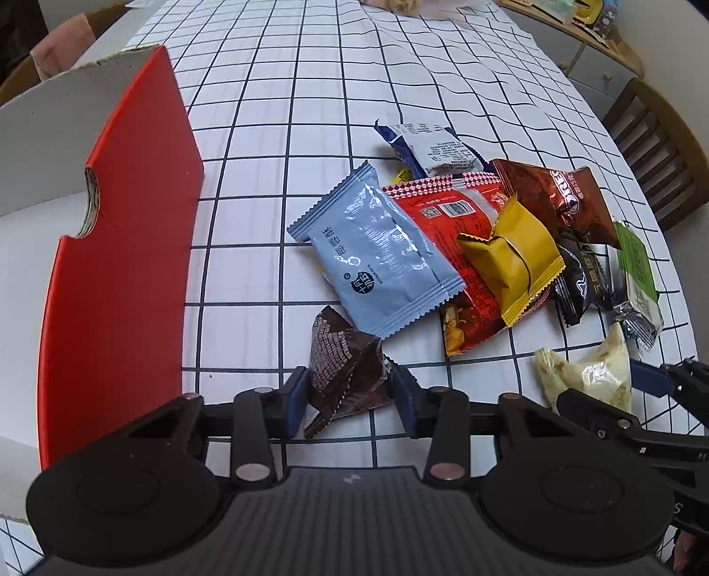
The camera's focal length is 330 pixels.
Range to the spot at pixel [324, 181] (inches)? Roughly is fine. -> 9 inches
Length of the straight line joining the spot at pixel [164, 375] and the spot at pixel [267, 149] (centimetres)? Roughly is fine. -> 17 centimetres
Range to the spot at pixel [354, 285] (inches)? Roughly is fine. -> 7 inches
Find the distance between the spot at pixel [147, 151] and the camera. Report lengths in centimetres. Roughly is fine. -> 12 centimetres
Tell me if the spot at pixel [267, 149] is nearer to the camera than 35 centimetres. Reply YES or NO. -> YES
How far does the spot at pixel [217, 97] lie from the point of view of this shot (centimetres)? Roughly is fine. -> 25 centimetres
